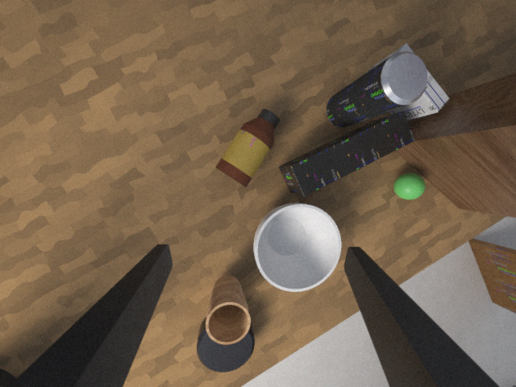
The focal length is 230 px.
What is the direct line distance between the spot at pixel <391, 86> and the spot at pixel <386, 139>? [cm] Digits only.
9.6
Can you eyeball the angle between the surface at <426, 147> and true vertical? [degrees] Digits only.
0
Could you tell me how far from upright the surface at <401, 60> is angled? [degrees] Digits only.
89
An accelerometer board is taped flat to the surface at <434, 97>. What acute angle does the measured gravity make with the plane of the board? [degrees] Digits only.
90
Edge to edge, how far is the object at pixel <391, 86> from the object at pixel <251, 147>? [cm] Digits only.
8.2
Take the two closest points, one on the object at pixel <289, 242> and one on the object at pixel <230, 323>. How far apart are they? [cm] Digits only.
3.8
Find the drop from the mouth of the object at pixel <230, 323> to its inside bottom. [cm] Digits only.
7.9
